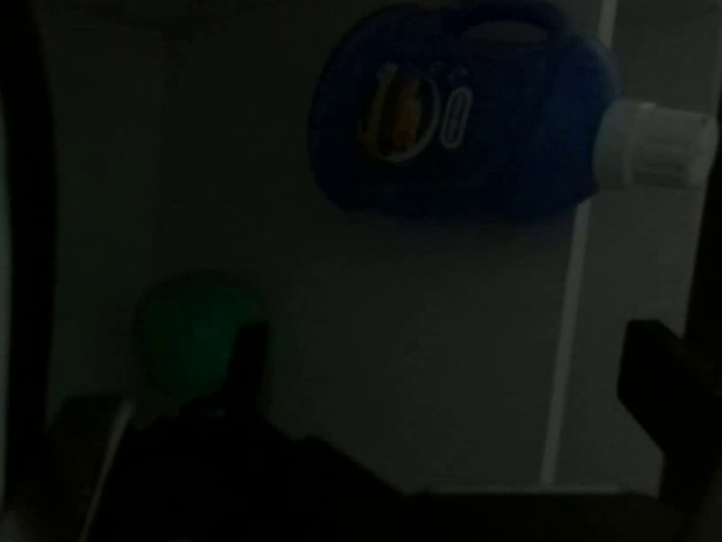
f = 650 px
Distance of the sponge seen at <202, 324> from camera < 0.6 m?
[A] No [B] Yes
B
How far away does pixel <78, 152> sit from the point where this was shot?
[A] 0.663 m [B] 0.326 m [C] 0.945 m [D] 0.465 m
B
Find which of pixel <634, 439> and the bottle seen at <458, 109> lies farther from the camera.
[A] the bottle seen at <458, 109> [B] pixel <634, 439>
B
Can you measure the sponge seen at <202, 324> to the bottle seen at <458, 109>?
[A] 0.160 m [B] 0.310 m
A
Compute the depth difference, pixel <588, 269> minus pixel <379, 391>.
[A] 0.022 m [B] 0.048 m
B
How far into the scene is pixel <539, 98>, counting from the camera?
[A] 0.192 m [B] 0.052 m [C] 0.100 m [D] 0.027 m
A
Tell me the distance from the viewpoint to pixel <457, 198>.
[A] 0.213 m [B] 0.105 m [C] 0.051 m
A
